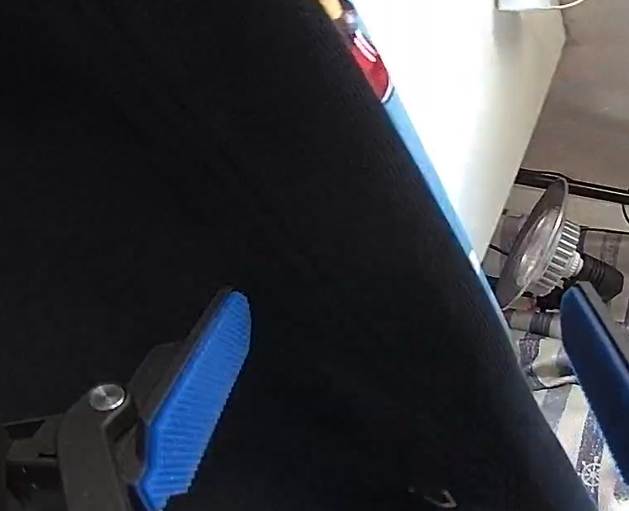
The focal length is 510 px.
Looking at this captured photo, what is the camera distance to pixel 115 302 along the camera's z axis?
5.39 inches

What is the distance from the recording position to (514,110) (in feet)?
1.288

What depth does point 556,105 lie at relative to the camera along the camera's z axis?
714 mm

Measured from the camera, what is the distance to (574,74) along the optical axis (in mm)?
649

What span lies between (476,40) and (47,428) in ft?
1.092

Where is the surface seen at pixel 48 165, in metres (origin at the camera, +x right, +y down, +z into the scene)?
(-0.071, -0.020, 0.120)

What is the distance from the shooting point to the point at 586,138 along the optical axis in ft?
2.324

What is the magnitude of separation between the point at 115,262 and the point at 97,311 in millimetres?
15

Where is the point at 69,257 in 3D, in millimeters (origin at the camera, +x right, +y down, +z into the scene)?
(-67, 3, 128)

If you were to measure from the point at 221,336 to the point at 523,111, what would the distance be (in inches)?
15.53

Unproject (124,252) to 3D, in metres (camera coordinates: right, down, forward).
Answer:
(-0.054, 0.001, 0.137)

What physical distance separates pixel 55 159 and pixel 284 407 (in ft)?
0.368

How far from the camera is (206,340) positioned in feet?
0.324

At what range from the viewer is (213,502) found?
164 millimetres

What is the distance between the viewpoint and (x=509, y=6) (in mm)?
330

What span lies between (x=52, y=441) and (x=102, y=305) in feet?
0.217

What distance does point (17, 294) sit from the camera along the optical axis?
0.118 metres
